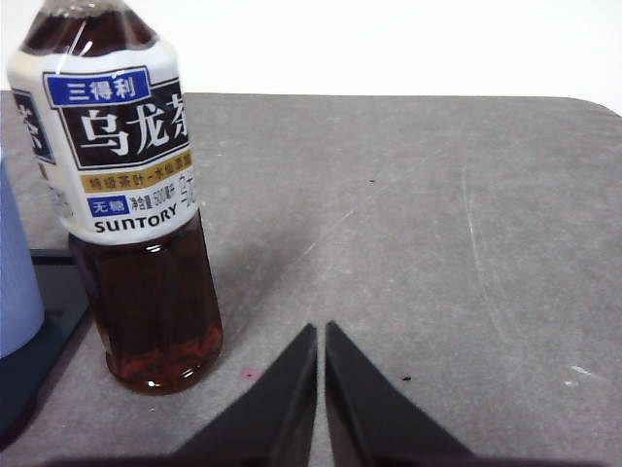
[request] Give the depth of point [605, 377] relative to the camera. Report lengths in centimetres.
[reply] 25.4 centimetres or so.
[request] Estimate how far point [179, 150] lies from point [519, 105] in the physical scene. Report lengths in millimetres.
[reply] It comes to 619 millimetres.
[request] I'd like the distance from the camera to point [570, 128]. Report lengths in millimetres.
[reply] About 583 millimetres from the camera.
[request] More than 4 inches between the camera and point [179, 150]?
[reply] Yep
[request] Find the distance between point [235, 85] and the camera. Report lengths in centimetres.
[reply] Somewhere near 67.6 centimetres.
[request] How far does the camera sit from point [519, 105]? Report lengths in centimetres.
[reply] Its depth is about 66.4 centimetres.
